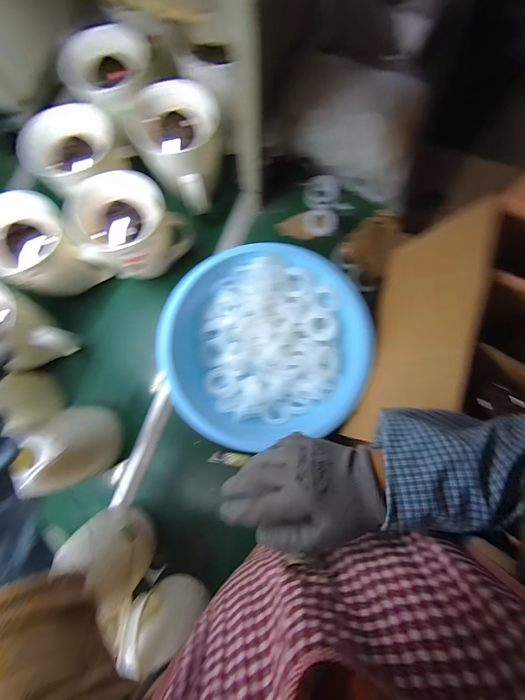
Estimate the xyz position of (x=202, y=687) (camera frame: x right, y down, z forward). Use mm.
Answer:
(-45, 252, 213)

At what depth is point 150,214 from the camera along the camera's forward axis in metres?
0.520

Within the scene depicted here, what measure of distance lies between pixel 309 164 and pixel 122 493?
2.784 feet

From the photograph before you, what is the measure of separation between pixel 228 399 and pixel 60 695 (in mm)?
410

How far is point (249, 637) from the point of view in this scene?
236 mm

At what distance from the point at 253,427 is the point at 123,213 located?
0.480 meters

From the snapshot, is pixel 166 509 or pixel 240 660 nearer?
pixel 240 660

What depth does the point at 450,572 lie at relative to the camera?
0.213 m

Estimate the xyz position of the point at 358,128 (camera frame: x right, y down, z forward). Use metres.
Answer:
(0.203, -0.471, 0.607)

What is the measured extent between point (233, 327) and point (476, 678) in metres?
0.493

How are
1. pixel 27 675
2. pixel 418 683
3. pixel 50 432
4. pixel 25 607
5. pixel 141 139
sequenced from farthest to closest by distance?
pixel 141 139 → pixel 50 432 → pixel 25 607 → pixel 27 675 → pixel 418 683

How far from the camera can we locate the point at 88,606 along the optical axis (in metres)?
0.255

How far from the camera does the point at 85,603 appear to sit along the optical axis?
0.253 meters

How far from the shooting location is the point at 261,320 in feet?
1.821

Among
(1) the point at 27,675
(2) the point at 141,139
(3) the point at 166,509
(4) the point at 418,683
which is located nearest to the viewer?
(4) the point at 418,683

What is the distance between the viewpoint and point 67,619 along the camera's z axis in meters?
0.234

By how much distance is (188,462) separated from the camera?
64.3cm

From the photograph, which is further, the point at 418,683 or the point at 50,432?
the point at 50,432

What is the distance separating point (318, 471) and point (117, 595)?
46.8 centimetres

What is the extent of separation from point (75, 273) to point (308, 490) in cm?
60.5

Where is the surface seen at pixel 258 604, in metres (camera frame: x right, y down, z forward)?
(-0.004, 0.235, 0.263)

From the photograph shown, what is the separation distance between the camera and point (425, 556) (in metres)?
0.237

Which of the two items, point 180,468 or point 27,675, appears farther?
point 180,468
